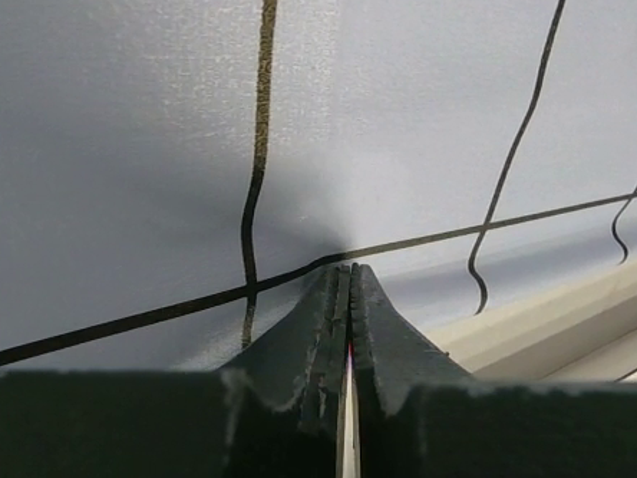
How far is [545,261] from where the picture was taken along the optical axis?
21.5 cm

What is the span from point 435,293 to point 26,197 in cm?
12.6

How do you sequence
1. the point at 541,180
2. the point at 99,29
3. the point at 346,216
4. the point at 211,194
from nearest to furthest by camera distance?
the point at 99,29, the point at 211,194, the point at 346,216, the point at 541,180

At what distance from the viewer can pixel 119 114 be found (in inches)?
3.98

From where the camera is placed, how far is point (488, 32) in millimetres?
138

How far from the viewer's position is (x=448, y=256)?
18.1cm

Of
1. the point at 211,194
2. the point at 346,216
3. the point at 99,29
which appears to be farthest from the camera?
the point at 346,216

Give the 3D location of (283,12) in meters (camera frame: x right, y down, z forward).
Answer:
(-0.007, -0.044, 0.108)

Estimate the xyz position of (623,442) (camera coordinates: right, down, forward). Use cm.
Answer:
(1.7, 1.1, 3.1)

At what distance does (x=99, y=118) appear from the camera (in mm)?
100

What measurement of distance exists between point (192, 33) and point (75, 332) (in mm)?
66

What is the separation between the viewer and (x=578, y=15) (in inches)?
5.98

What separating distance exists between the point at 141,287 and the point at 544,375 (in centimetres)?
22.2

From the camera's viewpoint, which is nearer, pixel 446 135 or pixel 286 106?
pixel 286 106

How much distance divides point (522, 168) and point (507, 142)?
0.051 ft

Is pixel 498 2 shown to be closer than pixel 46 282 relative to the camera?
No

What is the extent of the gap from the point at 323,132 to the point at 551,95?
0.08 meters

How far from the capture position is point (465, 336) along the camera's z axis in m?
0.21

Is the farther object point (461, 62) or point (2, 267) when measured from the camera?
point (461, 62)

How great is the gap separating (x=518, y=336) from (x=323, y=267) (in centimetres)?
12.6

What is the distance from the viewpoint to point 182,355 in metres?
0.14

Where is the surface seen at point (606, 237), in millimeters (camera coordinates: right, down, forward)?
(123, -1, 234)

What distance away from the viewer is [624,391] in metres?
0.03
